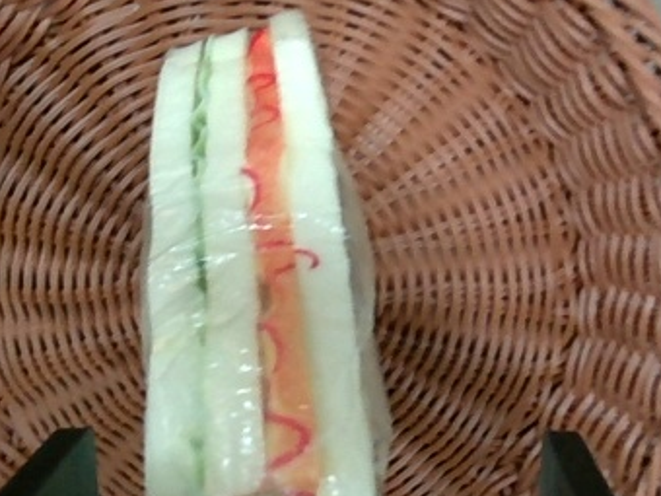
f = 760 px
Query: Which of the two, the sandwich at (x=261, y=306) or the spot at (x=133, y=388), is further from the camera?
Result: The spot at (x=133, y=388).
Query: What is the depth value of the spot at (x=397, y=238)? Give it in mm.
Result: 257 millimeters.
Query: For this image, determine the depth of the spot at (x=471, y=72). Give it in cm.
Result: 24.8 centimeters.
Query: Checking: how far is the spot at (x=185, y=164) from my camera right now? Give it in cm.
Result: 20.2 centimeters.
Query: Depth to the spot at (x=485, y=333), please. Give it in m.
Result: 0.263 meters.
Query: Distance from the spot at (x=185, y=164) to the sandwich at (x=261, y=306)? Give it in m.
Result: 0.050 meters.
